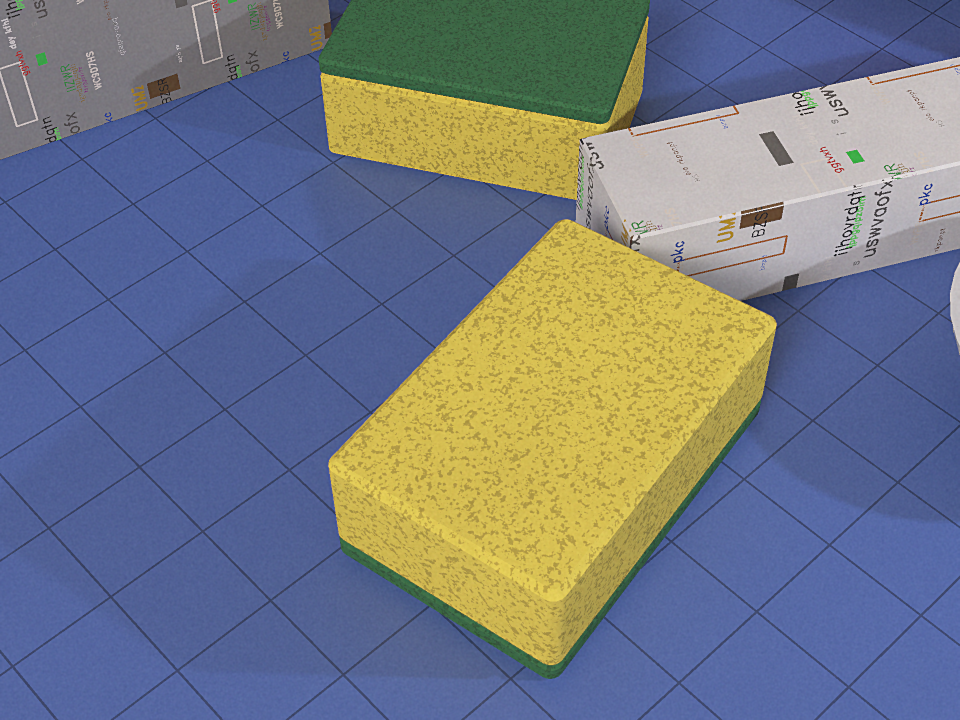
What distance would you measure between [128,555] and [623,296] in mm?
148

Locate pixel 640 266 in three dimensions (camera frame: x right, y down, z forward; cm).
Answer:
(4.4, -2.5, 41.5)

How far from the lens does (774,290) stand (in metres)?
0.460

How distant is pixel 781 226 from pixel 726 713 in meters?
0.144

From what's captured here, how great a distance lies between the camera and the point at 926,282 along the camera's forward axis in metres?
0.464

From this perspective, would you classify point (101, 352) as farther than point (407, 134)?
No

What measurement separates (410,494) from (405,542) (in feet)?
0.049

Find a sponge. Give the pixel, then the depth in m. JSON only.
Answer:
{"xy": [551, 442], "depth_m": 0.377}

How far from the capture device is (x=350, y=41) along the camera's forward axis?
0.479 metres

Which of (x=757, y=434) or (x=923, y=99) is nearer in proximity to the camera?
(x=757, y=434)

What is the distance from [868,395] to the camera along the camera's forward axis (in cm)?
43.6

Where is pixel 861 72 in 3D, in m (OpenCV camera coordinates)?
(0.132, -0.099, 0.528)

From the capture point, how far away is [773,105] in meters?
0.458

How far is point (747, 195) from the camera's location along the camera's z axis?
43.4cm

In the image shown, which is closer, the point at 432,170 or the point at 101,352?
the point at 101,352

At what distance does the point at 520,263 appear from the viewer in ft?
1.368

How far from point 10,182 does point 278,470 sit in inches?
6.00

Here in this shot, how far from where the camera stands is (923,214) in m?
0.454
